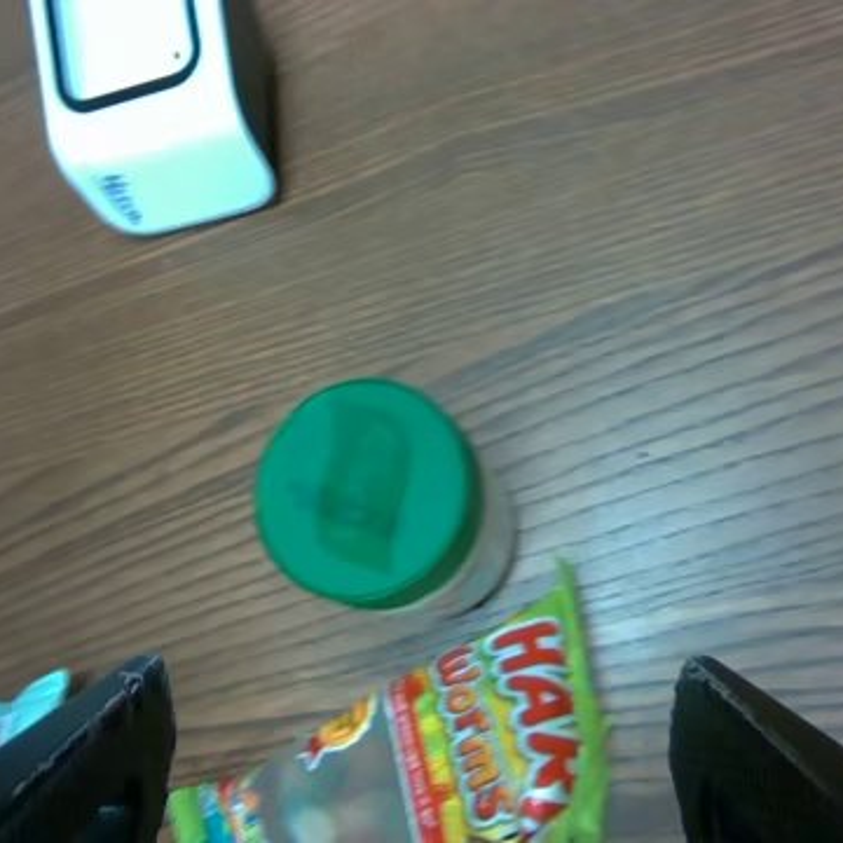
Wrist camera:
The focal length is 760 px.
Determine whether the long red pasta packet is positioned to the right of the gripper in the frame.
Yes.
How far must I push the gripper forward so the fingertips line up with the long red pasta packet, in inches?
Roughly 3.3 inches.
